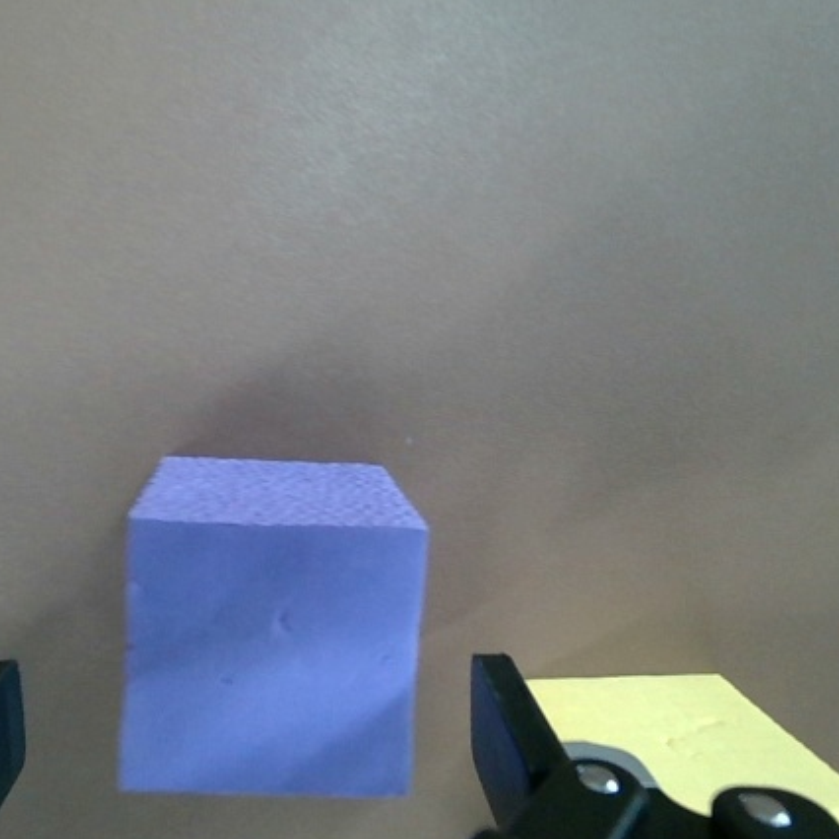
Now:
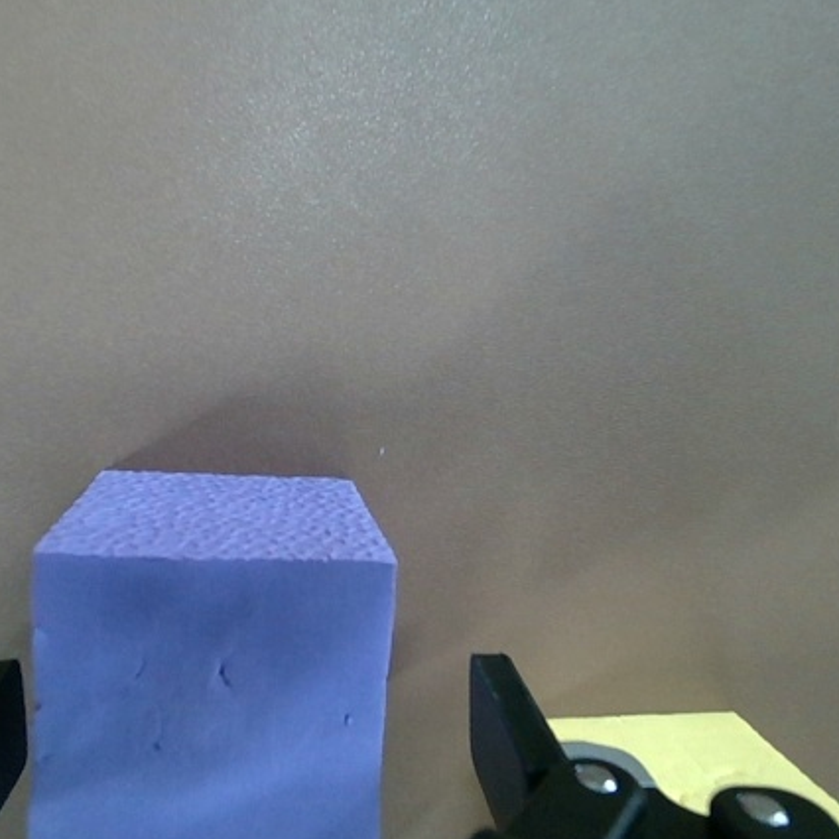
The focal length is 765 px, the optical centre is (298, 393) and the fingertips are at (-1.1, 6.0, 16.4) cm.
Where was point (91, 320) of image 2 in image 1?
[157, 325]
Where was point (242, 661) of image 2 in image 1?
[299, 610]
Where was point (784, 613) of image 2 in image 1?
[764, 584]
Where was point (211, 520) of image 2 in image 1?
[268, 496]
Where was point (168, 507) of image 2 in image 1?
[229, 485]
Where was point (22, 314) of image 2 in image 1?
[98, 319]
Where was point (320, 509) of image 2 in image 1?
[358, 488]
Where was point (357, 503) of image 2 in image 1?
[389, 484]
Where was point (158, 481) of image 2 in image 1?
[215, 465]
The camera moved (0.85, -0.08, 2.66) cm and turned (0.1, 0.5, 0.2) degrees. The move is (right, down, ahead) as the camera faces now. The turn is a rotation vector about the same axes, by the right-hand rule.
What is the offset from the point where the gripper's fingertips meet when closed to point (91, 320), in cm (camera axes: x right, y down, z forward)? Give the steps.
Same point in image 1: (157, 325)
Lens distortion: small
With the camera's turn undone = (157, 325) rotated by (-0.1, -0.5, -0.2) degrees = (150, 327)
Parallax in x = 150 − 91 = 59 px
Pixels from centre = 150 − 298 = -148 px
Depth = (focal length × move right − pixels from centre × move ahead) / parallax = (765 × 0.85 − (-148) × 2.66) / 59 = (650.25 − (-393.68)) / 59 = 1043.93 / 59 = 17.7 cm
Right of the camera = (x − centre x) × depth / focal length = (91 − 298) × 17.7 / 765 = -4.8 cm
Down from the camera = (y − centre y) × depth / focal length = (320 − 393) × 17.7 / 765 = -1.7 cm
From the fingertips = (right, down, depth) − fingertips = (-4.8, -1.7, 17.7) − (-1.1, 6.0, 16.4) = (-3.7, -7.7, 1.3) cm
If I closed now, would that point be between the fingertips? no
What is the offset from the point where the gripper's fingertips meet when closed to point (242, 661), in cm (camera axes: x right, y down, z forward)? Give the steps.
Same point in image 1: (299, 610)
Lens distortion: small
With the camera's turn undone = (299, 610) rotated by (-0.1, -0.5, -0.2) degrees = (293, 611)
Parallax in x = 293 − 242 = 51 px
Pixels from centre = 293 − 298 = -5 px
Depth = (focal length × move right − pixels from centre × move ahead) / parallax = (765 × 0.85 − (-5) × 2.66) / 51 = (650.25 − (-13.3)) / 51 = 663.55 / 51 = 13.0 cm
Right of the camera = (x − centre x) × depth / focal length = (242 − 298) × 13.0 / 765 = -1.0 cm
Down from the camera = (y − centre y) × depth / focal length = (661 − 393) × 13.0 / 765 = 4.6 cm
From the fingertips = (right, down, depth) − fingertips = (-1.0, 4.6, 13.0) − (-1.1, 6.0, 16.4) = (0.1, -1.4, -3.4) cm
If I closed now, would that point be between the fingertips? maybe
